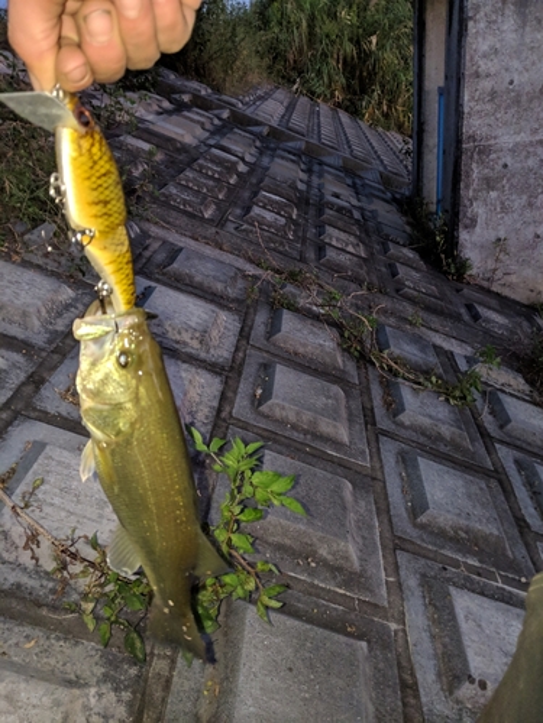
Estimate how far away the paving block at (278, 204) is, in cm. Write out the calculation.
Endpoints: (256, 196), (297, 213)
Actual size ≈ 40.2 cm
Apparent size = √((297 - 256)² + (213 - 196)²) = 44 px
Focal length ≈ 660 px
Depth = focal length × actual size / apparent size = 660 × 40.2 / 44 = 603.0 cm
